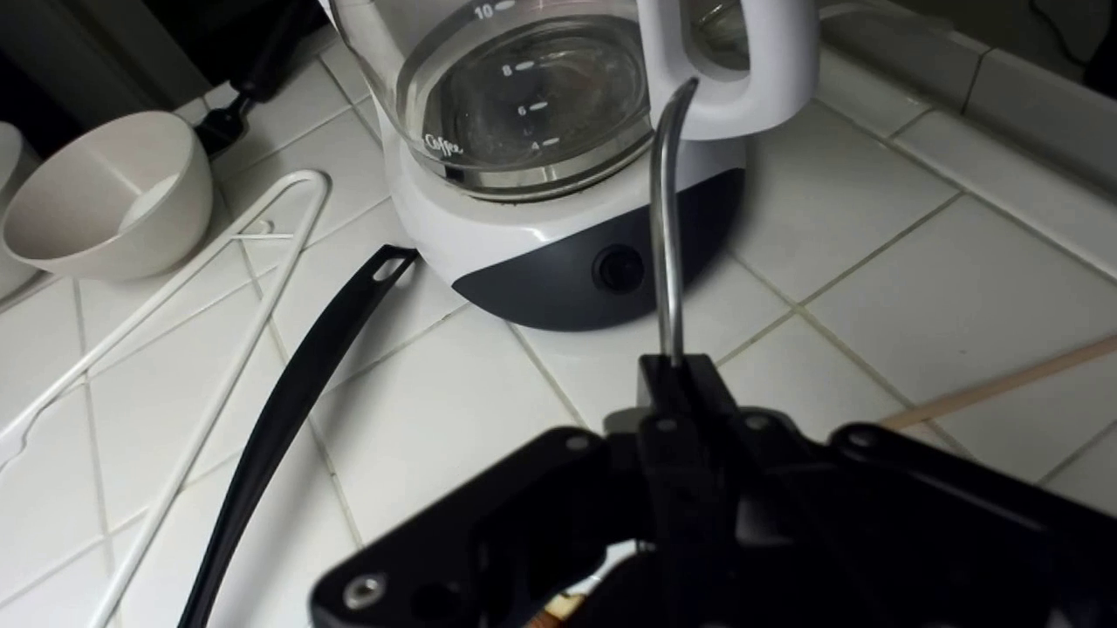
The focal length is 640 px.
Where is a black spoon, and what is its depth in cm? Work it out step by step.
Location: (297, 392)
Edges: (188, 595), (389, 245)
Size in pixels = √((389 - 188)² + (595 - 245)²) = 404 px
Actual size ≈ 19.6 cm
Depth = focal length · actual size / size in pixels = 640 · 19.6 / 404 = 31.0 cm
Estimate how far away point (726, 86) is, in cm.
25.5
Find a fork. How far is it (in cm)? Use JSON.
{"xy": [668, 218], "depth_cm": 18.0}
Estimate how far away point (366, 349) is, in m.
0.344
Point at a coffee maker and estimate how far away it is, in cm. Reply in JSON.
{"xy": [575, 218], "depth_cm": 29.0}
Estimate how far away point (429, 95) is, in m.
0.280
